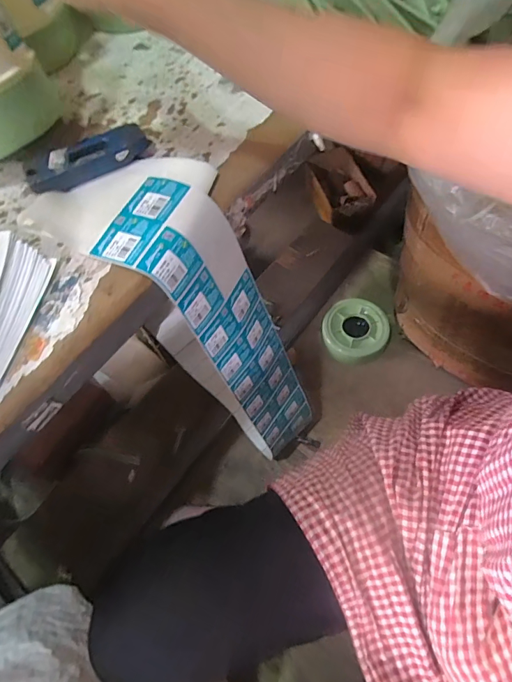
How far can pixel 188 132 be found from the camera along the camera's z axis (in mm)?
477

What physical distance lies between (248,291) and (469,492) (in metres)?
0.312

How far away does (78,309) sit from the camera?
36.6cm

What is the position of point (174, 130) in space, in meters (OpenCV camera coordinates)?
(-0.098, -0.251, 0.480)

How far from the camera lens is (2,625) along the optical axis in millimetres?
423

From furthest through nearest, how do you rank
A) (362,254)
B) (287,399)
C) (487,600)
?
(362,254), (287,399), (487,600)

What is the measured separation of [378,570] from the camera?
37.0 centimetres

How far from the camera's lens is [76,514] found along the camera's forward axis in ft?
2.863

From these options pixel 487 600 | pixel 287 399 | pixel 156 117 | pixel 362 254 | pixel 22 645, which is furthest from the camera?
pixel 362 254

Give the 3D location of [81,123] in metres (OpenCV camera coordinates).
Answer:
(-0.217, -0.270, 0.500)

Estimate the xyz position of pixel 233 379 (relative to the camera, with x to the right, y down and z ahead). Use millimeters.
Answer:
(-30, 50, 528)

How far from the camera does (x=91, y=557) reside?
825 millimetres

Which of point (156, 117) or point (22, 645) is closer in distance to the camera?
point (22, 645)

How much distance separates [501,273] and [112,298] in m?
0.492

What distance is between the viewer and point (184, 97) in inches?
19.93

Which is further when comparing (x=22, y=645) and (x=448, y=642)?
(x=22, y=645)

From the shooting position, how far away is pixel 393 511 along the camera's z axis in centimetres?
39.1

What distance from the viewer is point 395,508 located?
0.390 m

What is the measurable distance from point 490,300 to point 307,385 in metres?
0.425

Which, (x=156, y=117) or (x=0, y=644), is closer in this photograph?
(x=0, y=644)

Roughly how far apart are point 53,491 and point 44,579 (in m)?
0.168

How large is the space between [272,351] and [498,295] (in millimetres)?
349

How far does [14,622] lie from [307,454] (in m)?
0.571
